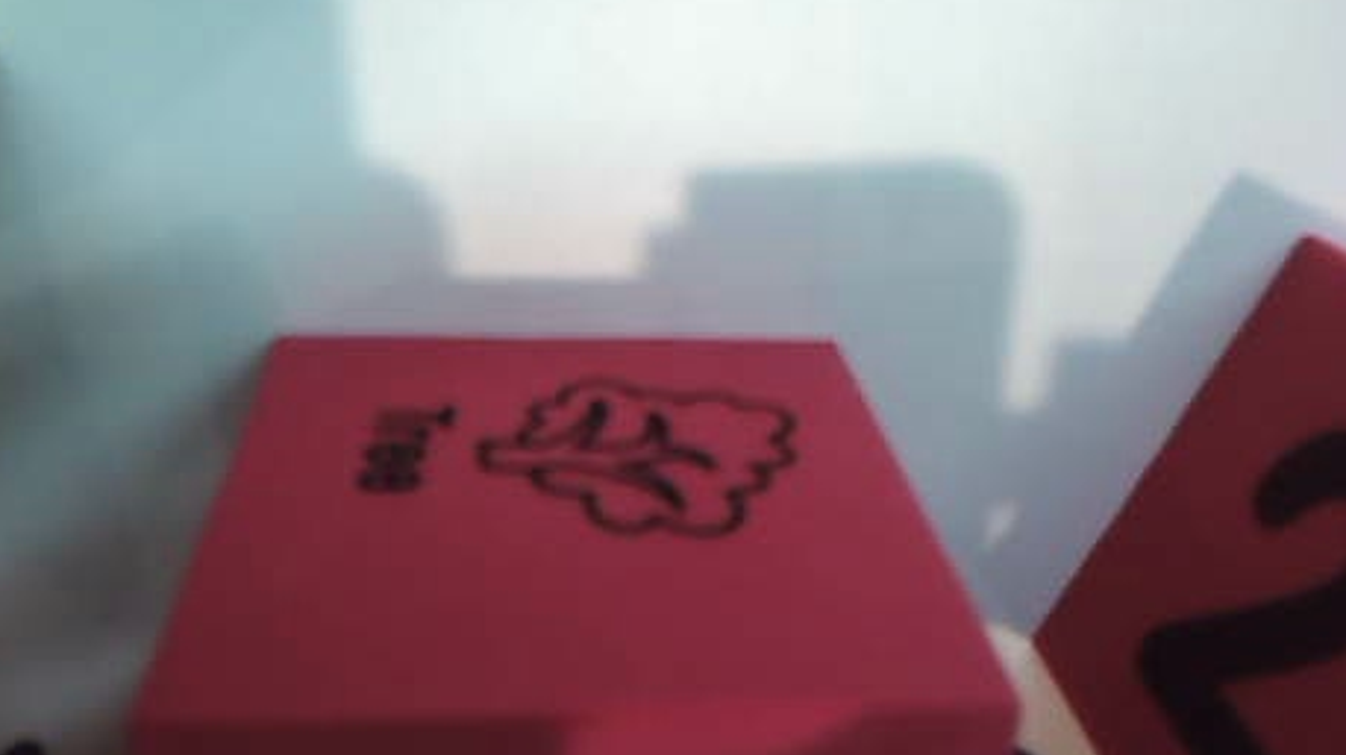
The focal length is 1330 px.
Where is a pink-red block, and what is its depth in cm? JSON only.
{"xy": [577, 656], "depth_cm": 7.8}
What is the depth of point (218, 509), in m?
0.09
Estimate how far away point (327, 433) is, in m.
0.10
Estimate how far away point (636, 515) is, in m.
0.09
